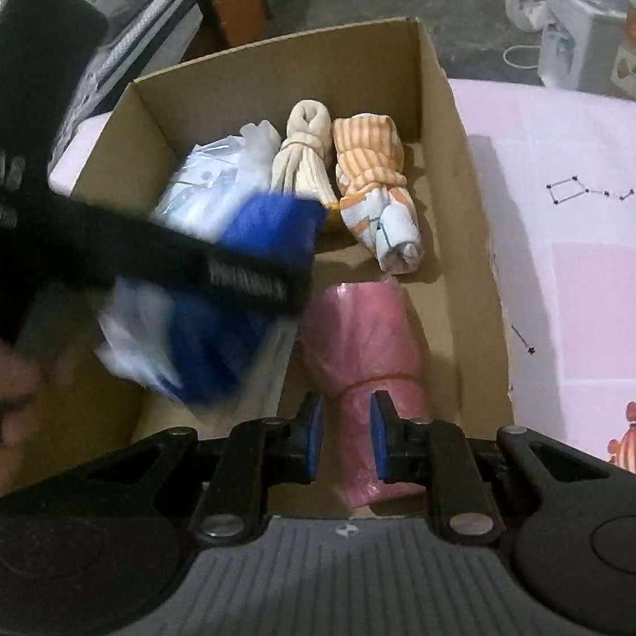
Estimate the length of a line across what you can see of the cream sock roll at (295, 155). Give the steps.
Actual span: about 3.9 cm
Opposite edges: (275, 157), (330, 153)
Apparent span = sqrt((330 - 275)^2 + (157 - 153)^2) = 55 px
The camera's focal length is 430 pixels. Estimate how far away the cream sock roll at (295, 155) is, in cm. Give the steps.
Distance = focal length * actual span / apparent span = 430 * 3.9 / 55 = 30.5 cm
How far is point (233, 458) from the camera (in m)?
0.077
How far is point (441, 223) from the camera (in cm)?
26.3
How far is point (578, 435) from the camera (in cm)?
21.3
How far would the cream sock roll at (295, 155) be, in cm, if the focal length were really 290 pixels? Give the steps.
Distance = focal length * actual span / apparent span = 290 * 3.9 / 55 = 20.6 cm
